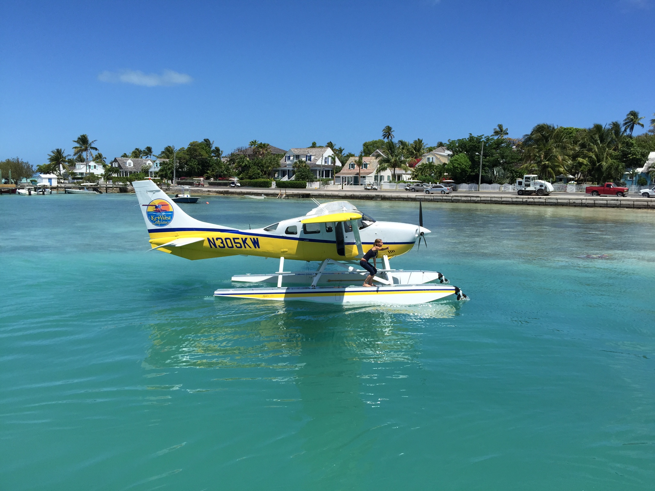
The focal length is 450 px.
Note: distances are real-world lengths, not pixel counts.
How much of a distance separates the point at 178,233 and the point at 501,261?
12.4m

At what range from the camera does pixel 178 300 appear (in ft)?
40.1

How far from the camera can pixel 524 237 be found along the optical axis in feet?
84.9

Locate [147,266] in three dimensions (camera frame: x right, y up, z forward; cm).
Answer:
(-665, -77, 1669)

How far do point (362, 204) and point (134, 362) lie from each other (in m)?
45.7

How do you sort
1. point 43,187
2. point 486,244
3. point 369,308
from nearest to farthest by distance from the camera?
point 369,308 < point 486,244 < point 43,187

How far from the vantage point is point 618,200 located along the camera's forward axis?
1889 inches

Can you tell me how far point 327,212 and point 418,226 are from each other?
2475 mm

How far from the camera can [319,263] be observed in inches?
708

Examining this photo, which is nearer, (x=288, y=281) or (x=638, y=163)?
(x=288, y=281)

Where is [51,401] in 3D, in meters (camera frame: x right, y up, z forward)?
(-4.11, -2.32, 6.73)

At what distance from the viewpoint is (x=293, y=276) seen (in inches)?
516

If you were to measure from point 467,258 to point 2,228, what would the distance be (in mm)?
28426

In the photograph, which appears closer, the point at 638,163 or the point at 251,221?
the point at 251,221

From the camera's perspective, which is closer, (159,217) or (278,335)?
(278,335)

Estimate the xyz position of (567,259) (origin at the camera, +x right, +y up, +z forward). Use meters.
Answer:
(10.03, -0.57, 18.94)

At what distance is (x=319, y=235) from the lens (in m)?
12.1

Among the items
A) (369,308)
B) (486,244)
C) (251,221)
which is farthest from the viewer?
(251,221)

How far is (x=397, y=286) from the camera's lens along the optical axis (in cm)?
1183

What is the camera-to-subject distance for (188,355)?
27.8 ft

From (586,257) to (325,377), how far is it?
53.1 ft

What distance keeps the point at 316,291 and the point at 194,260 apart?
7734mm

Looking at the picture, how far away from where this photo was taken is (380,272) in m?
12.2
